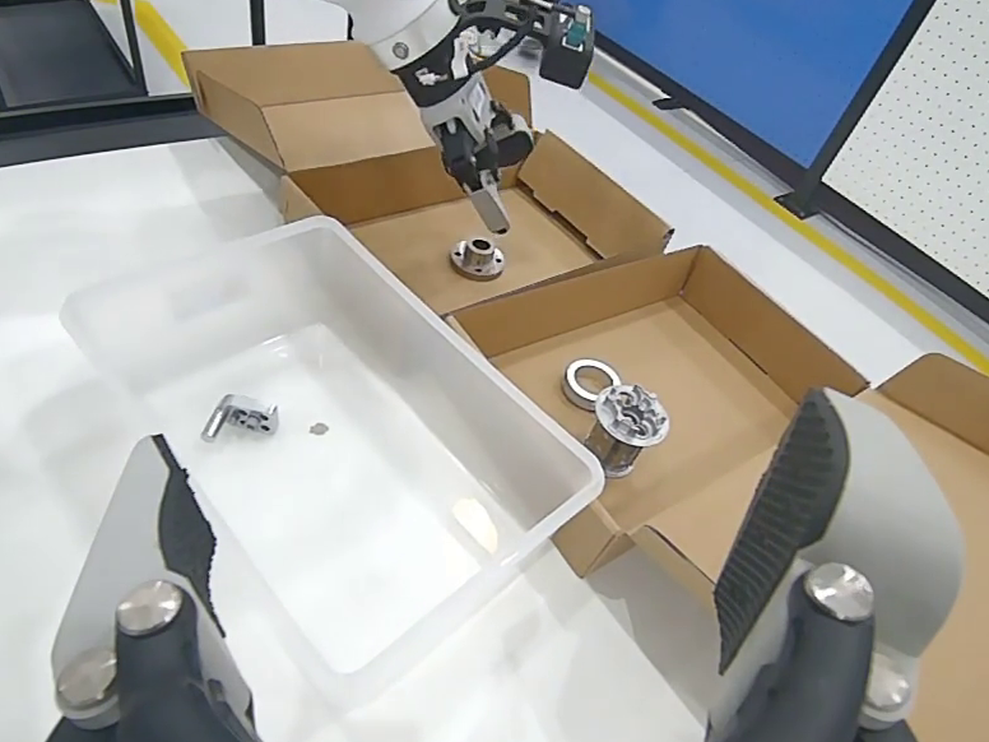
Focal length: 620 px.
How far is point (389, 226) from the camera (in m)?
0.623
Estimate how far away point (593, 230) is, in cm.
67.3
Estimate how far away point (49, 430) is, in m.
0.397
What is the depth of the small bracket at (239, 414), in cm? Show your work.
Actual size ~ 4.5 cm
Endpoints: (210, 418), (277, 411)
Size in pixels = sqrt((277 - 210)**2 + (418 - 411)**2) = 67 px
Depth = focal length * actual size / size in pixels = 620 * 4.5 / 67 = 41.6 cm
